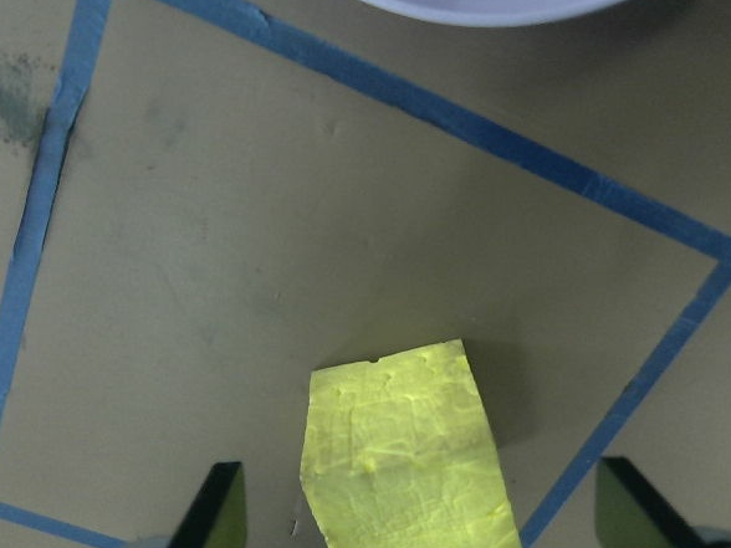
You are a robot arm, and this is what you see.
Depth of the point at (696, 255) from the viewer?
The point at (696, 255) sits about 21.3 cm away.

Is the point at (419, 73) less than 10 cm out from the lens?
nope

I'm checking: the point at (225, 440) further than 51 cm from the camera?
nope

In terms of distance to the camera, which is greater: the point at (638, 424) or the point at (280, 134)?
the point at (638, 424)

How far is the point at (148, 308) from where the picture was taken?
Roughly 22.3 cm from the viewpoint.

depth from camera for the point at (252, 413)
I'd say 24.2 cm.

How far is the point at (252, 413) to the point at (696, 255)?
Around 18.6 cm.

